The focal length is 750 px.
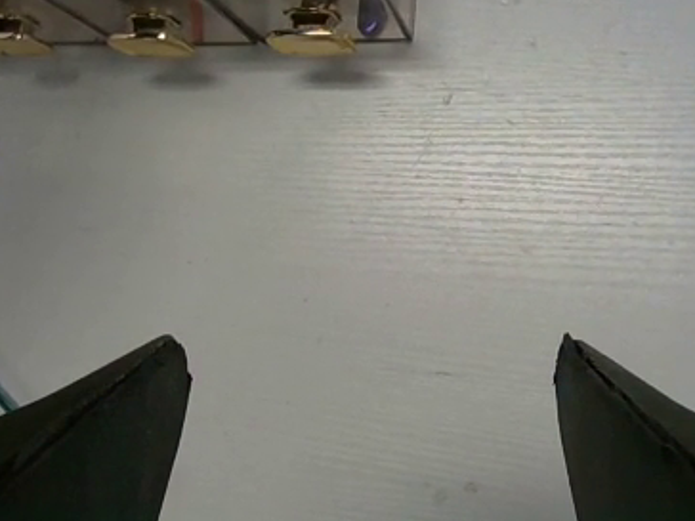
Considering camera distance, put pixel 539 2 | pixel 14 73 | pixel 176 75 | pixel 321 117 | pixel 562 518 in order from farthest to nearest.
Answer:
pixel 14 73, pixel 176 75, pixel 321 117, pixel 539 2, pixel 562 518

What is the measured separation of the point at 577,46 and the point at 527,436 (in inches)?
7.05

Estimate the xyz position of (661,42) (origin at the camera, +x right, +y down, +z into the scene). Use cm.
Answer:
(14.1, -9.8, 32.7)

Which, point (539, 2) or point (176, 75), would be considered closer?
point (539, 2)

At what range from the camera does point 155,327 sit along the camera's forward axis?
1.278 feet

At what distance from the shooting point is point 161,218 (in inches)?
15.52

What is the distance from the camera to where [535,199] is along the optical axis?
1.107ft

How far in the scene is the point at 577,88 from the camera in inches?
13.24

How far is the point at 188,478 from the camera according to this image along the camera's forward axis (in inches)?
14.83

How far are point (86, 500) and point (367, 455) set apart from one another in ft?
0.844

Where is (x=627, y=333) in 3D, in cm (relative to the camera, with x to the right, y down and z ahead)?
(12.3, 3.2, 32.0)

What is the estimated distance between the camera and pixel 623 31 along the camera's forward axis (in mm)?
332

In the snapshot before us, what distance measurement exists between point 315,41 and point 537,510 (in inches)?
9.10

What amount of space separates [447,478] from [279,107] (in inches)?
7.79

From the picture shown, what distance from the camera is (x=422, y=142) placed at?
1.169 feet

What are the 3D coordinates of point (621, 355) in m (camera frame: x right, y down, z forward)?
(0.121, 0.042, 0.320)

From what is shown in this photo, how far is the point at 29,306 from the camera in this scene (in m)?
0.413

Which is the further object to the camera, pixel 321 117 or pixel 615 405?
pixel 321 117

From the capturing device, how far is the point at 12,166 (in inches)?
16.71

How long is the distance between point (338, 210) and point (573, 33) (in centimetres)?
13.7

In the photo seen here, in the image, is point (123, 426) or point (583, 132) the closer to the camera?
point (123, 426)

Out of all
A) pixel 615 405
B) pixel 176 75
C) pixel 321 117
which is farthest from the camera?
pixel 176 75

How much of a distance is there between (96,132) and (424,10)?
7.31 inches
